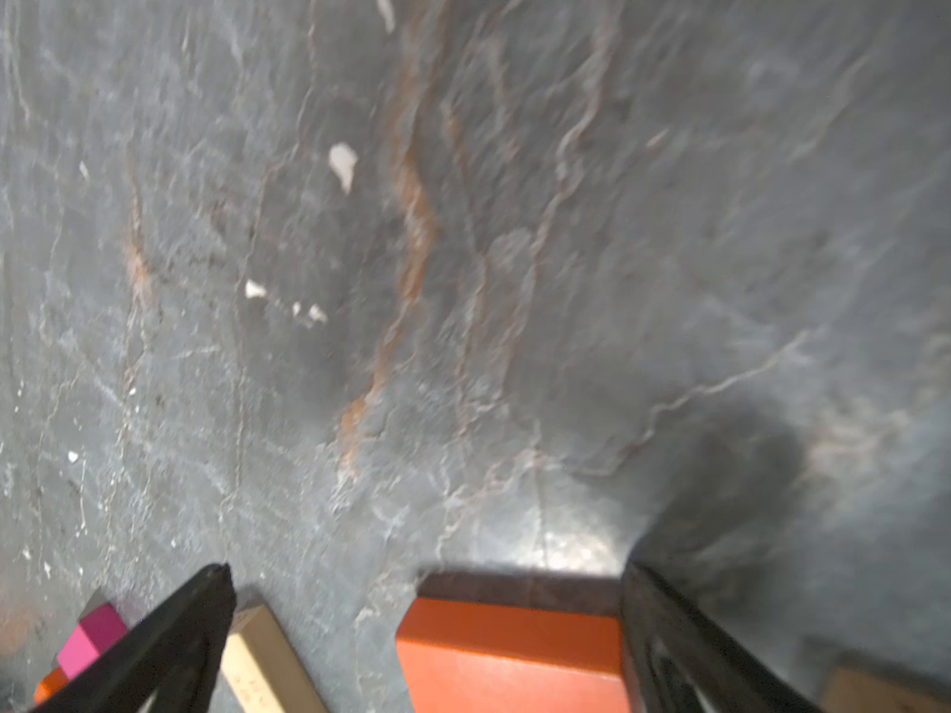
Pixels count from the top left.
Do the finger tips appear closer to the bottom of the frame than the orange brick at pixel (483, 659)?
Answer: no
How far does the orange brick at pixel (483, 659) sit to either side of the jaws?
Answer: right: 0.5 in
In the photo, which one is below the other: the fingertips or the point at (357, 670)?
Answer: the point at (357, 670)
